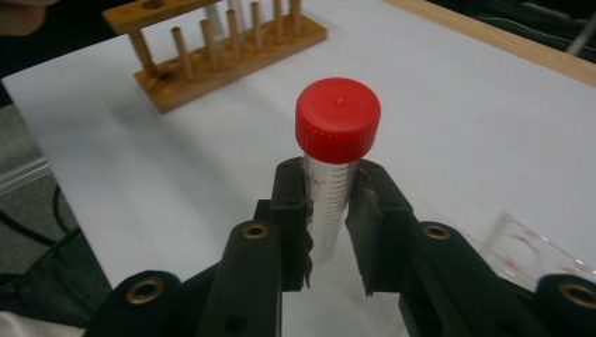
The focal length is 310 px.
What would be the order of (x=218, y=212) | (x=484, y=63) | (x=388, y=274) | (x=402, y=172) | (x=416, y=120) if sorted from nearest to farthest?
(x=388, y=274) < (x=218, y=212) < (x=402, y=172) < (x=416, y=120) < (x=484, y=63)

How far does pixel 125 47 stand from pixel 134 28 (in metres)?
0.150

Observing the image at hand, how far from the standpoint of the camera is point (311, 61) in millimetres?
385

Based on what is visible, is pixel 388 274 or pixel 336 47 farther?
pixel 336 47

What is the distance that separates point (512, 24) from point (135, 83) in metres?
1.988

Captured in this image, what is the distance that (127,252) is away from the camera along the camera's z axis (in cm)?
22.8

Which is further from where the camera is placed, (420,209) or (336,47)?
(336,47)

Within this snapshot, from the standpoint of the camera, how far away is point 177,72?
1.132ft

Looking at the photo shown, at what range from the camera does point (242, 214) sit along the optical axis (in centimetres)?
24.9

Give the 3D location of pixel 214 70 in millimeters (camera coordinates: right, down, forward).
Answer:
(-94, -110, 344)

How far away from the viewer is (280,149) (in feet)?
0.963

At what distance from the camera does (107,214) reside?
24.9 cm

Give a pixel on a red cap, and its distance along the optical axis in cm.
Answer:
[338,118], 6.4 cm

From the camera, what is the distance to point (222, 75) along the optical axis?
0.343 metres

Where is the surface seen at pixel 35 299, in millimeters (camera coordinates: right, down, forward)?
(-234, 118, 271)

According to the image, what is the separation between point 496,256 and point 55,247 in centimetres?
40.5

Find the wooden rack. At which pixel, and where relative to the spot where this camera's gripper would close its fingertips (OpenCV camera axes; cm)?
[227,48], offset (-9.5, -15.3, 25.9)

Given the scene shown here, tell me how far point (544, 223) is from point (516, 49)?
308 mm

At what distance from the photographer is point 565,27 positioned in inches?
64.31
